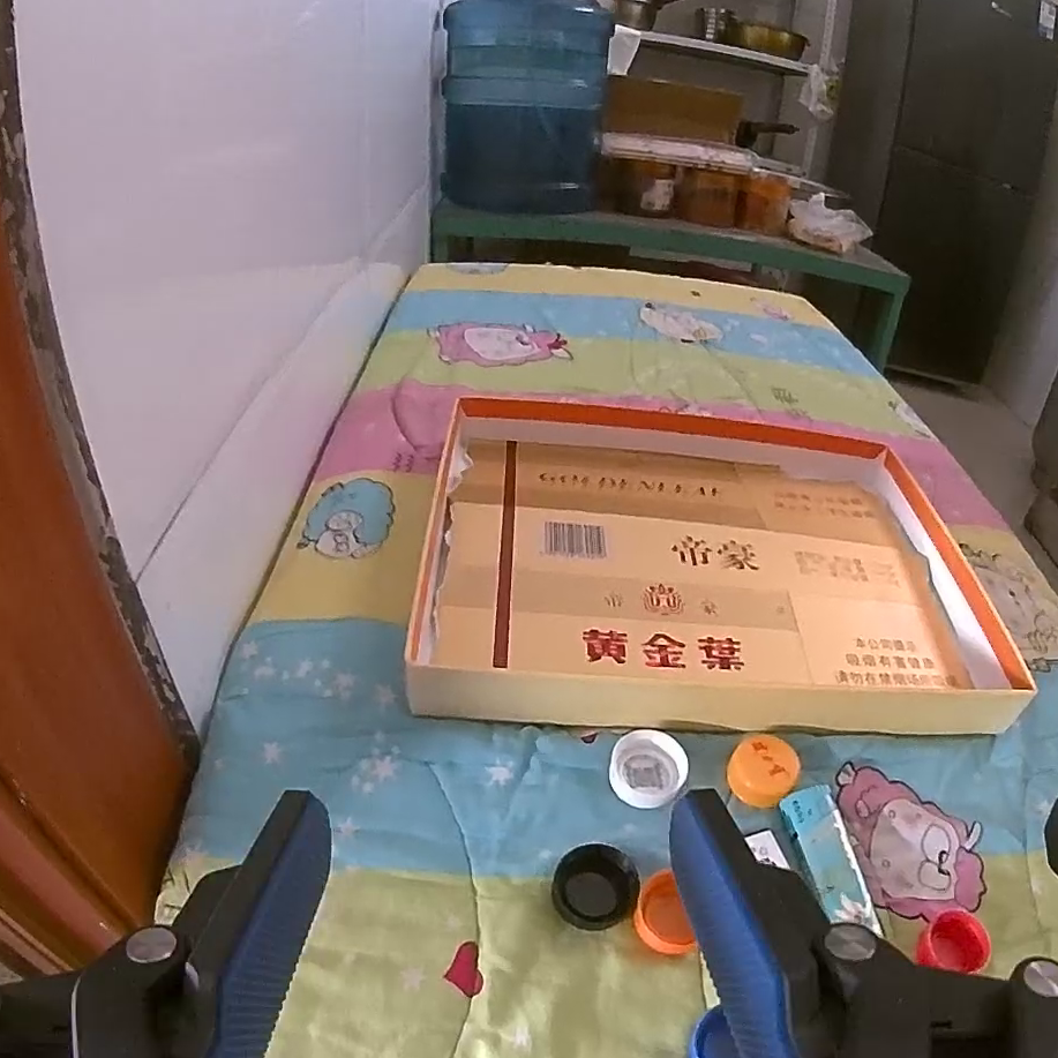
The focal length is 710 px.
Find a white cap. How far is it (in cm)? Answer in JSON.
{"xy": [648, 768], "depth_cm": 27.5}
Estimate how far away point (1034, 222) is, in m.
1.563
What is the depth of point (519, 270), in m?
0.762
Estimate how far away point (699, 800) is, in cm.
11.0
